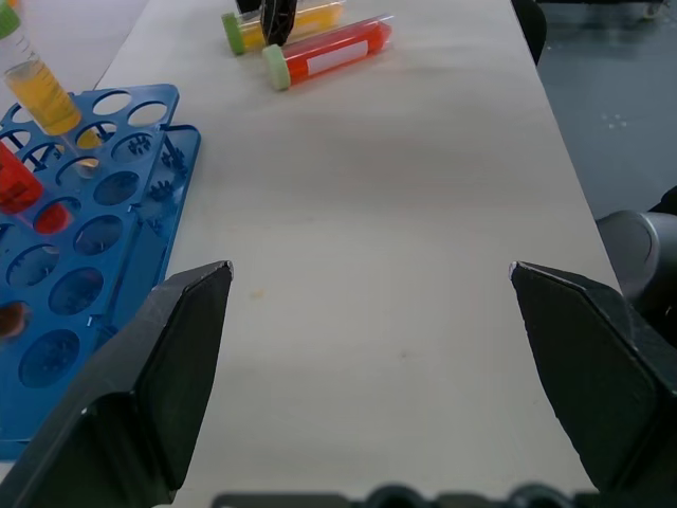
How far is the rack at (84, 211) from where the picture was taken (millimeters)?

Somewhere near 234 mm.

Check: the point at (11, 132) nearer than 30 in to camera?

Yes

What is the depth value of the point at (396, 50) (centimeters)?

37.0 cm, roughly.

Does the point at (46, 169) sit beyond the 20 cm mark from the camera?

Yes

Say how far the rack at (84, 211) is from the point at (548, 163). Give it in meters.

approx 0.293 m

